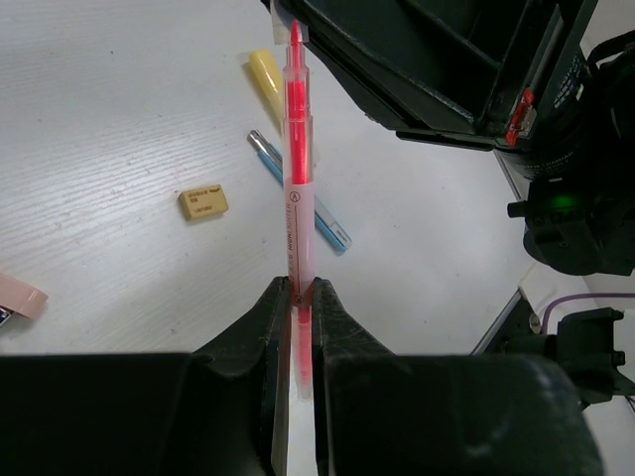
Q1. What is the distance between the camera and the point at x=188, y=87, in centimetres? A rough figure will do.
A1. Somewhere near 33 centimetres.

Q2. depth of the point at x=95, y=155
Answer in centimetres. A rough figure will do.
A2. Maybe 28 centimetres.

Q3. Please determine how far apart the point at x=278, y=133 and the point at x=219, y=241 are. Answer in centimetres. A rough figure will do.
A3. roughly 13 centimetres

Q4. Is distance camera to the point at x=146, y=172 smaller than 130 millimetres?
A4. No.

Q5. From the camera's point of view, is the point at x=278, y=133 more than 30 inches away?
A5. No.

